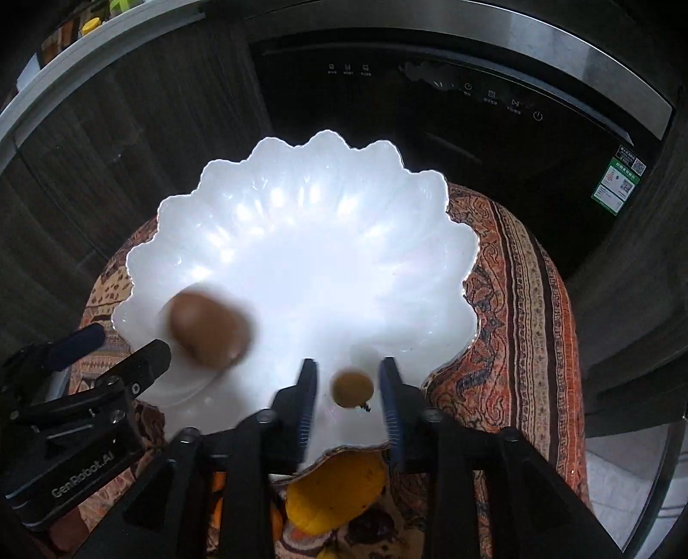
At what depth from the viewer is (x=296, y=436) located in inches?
2.68

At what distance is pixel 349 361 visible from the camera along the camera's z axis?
0.184m

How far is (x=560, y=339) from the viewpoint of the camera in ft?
0.581

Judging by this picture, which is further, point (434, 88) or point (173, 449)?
point (434, 88)

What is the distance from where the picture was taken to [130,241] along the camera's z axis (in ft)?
0.971

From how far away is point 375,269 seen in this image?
0.216 metres

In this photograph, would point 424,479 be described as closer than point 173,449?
No

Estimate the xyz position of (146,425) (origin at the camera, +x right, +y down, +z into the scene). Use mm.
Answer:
(-189, 121, 174)

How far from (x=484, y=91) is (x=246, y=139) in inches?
17.83

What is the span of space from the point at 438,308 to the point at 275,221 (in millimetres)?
175

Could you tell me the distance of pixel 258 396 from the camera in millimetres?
179

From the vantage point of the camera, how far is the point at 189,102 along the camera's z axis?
302 millimetres

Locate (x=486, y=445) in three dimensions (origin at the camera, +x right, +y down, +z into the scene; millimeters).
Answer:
(40, 43, 61)

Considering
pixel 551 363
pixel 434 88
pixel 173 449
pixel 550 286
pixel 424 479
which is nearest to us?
pixel 173 449

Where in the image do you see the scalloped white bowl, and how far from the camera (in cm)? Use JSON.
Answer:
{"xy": [301, 207], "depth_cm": 24.7}

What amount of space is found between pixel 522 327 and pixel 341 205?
19.5 centimetres

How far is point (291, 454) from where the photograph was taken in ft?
0.201

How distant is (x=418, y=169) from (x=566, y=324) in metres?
0.292
